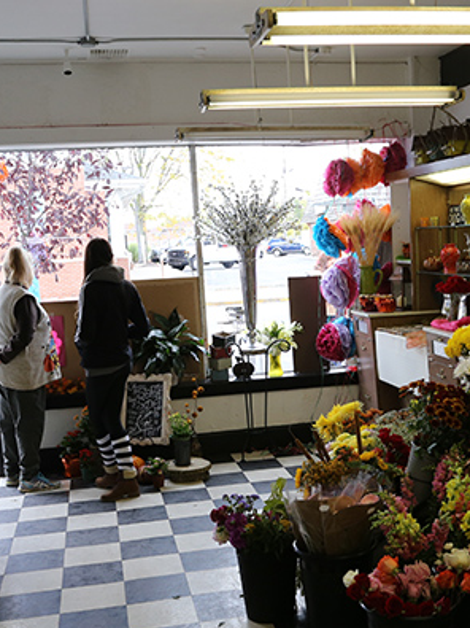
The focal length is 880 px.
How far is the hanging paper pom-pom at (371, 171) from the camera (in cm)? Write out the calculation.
Edge pixels: (368, 149), (366, 189)
Actual size ≈ 36.3 cm
Size in the image = √((368 - 366)² + (189 - 149)²) = 40 px
Distance from the camera = focal length × actual size / size in the image = 880 × 36.3 / 40 = 798.6 cm
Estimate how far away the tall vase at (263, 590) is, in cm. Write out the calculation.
Edge pixels: (266, 551), (266, 624)
Actual size ≈ 35.0 cm
Size in the image = 624 - 551 = 73 px
Distance from the camera = focal length × actual size / size in the image = 880 × 35.0 / 73 = 421.9 cm
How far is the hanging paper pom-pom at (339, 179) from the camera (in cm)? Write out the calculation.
Edge pixels: (339, 158), (339, 196)
Actual size ≈ 34.4 cm
Size in the image = 196 - 158 = 38 px
Distance from the camera = focal length × actual size / size in the image = 880 × 34.4 / 38 = 796.6 cm
